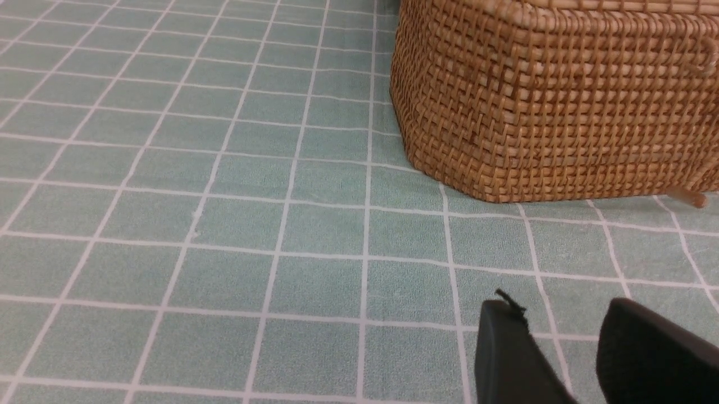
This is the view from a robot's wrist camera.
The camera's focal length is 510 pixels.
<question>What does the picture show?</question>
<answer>It shows a brown wicker basket on a grey-green surface with a pale grid pattern, with dark gripper fingers at the lower right.</answer>
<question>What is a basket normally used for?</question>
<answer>Holding or carrying things</answer>
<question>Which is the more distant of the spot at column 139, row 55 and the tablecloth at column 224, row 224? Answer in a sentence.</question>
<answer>The spot at column 139, row 55 is further.</answer>
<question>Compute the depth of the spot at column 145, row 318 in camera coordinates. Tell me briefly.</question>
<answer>Approximately 0.243 m.</answer>
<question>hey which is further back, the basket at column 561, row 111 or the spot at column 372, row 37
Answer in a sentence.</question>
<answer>It would be the spot at column 372, row 37.</answer>
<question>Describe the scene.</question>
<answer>A brown woven basket sits at the upper right on a grey-green surface with a grid of pale pinkish lines. Dark gripper fingers reach in from the lower right corner. Most of the surface in view is empty.</answer>
